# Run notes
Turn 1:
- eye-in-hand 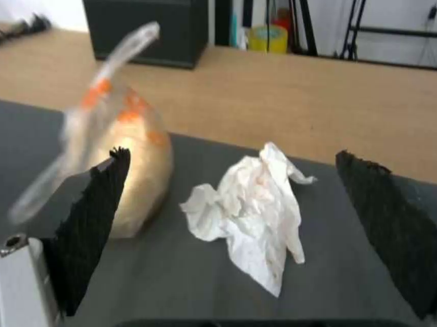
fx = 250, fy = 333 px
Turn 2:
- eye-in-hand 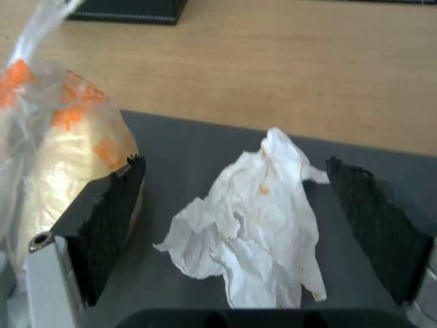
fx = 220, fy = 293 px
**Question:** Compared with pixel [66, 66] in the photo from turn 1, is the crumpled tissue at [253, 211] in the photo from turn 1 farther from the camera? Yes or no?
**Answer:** no

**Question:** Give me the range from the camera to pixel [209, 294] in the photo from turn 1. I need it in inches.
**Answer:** 7.2 inches

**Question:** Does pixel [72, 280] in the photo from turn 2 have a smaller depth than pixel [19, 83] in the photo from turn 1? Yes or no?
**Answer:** yes

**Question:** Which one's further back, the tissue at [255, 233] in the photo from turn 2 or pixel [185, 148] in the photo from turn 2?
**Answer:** pixel [185, 148] in the photo from turn 2

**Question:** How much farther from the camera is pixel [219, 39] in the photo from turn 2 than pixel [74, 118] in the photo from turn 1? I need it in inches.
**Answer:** 4.2 inches

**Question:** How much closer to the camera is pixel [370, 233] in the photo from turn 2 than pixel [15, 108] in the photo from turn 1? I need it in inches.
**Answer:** 10.3 inches

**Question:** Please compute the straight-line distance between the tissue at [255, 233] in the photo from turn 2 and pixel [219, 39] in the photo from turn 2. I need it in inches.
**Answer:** 9.5 inches

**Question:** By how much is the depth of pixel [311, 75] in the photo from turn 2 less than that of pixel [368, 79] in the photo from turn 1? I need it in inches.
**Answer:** 6.8 inches

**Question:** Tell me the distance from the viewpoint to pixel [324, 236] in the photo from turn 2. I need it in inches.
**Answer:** 6.2 inches

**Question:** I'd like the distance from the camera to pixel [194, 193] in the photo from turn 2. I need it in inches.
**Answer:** 6.8 inches

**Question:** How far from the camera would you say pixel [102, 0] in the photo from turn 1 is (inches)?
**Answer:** 16.5 inches

